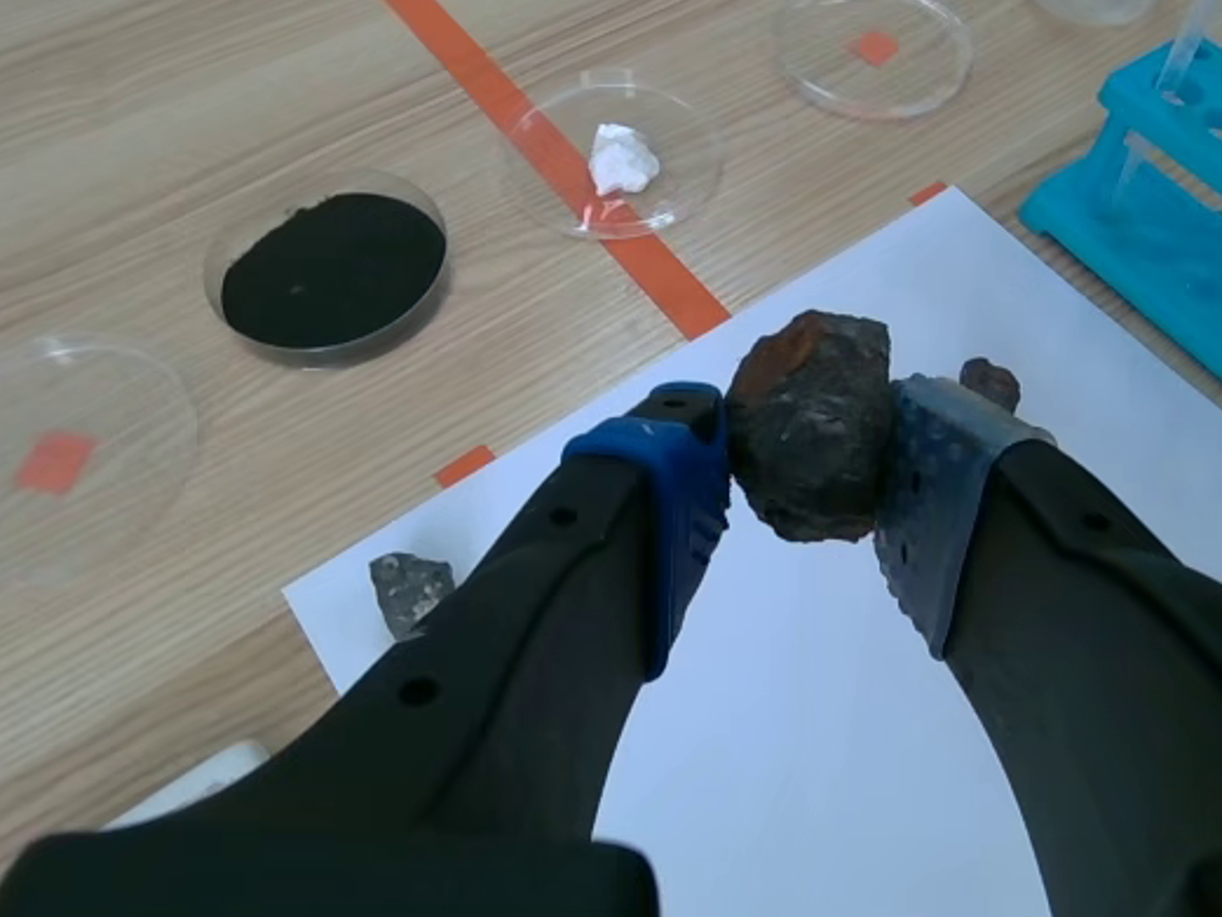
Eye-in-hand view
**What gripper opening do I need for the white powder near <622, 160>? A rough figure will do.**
About 3 cm.

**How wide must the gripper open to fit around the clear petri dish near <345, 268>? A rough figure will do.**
9 cm, roughly.

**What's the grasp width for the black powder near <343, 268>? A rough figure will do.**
Probably around 8 cm.

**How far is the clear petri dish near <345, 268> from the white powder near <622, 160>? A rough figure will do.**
About 11 cm.

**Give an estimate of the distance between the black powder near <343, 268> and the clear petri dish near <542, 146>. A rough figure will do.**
Around 10 cm.

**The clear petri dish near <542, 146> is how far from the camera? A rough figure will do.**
Approximately 39 cm.

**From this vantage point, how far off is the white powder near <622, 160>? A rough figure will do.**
About 37 cm.

